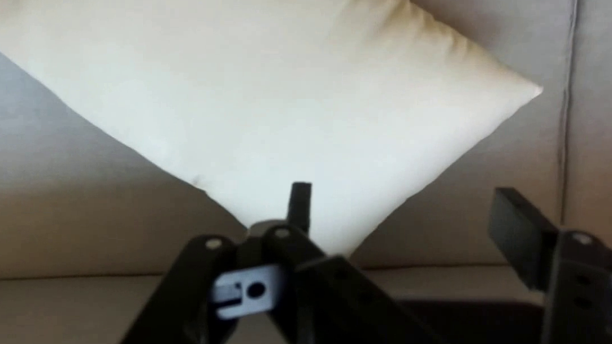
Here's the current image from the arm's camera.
Tell me if the point at [216, 299] is beyond 17 centimetres from the camera. True or false?
false
I need to know which of the point at [413, 7] and the point at [522, 128] is farther from the camera.
the point at [522, 128]
Distance from camera to the pillow at [269, 87]: does it exceed 12 centimetres? True or false?
true
distance from camera to the point at [247, 61]?
30.1 centimetres
Let me know how far beyond the point at [337, 268] the point at [34, 53] sits along the viewing direction.
21.6 centimetres
Depth reading at the point at [611, 166]?
45.0 centimetres
